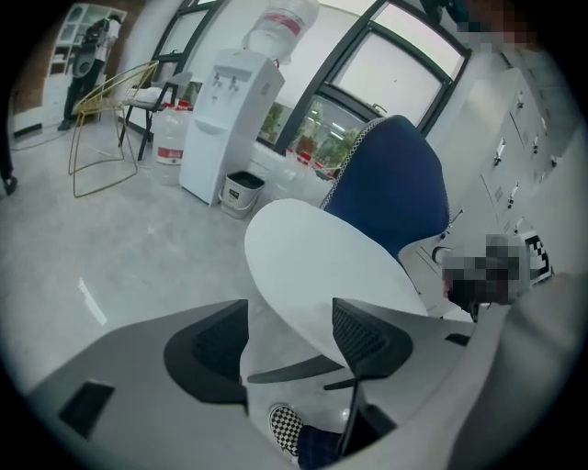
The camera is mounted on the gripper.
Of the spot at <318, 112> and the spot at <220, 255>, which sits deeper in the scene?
The spot at <318, 112>
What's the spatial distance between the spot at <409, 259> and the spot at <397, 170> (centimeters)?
48.6 cm
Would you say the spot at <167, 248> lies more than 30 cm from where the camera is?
Yes
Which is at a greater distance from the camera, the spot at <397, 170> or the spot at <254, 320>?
The spot at <254, 320>
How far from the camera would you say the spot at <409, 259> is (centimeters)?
56.8 cm
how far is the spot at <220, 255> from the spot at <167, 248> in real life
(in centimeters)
25.0 cm
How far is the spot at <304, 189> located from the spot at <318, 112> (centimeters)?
82.8 cm
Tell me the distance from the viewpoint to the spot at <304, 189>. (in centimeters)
75.0 cm
